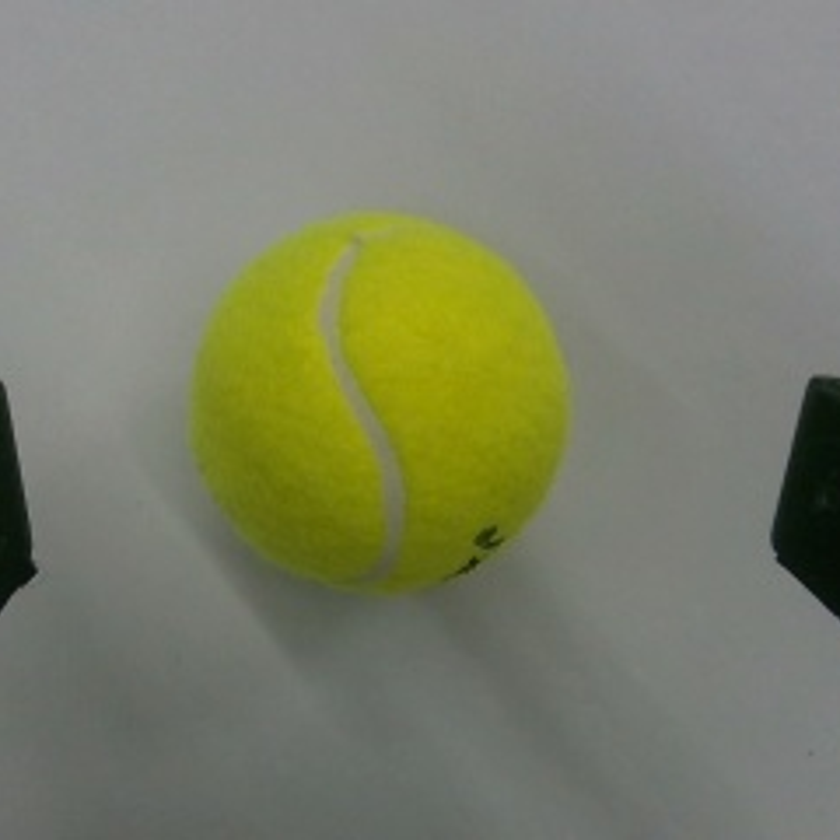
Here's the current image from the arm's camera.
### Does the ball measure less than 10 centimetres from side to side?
yes

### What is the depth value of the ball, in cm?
~10.9 centimetres

